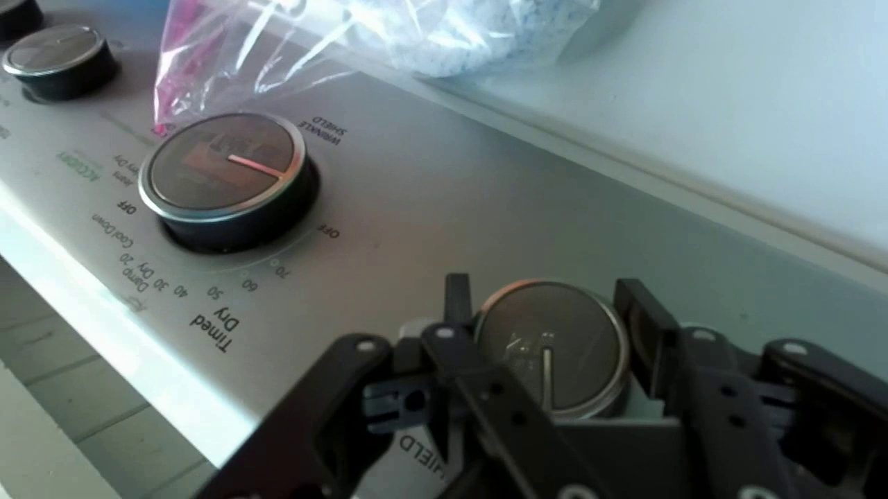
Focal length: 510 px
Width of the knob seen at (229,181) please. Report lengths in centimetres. Looks like 6.1 centimetres.
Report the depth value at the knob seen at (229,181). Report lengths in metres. The depth is 0.203 metres.
